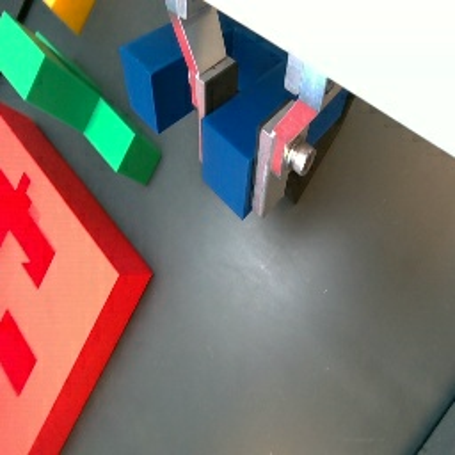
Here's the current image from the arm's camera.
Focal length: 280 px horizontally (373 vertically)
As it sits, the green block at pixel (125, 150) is 0.045 metres tall.
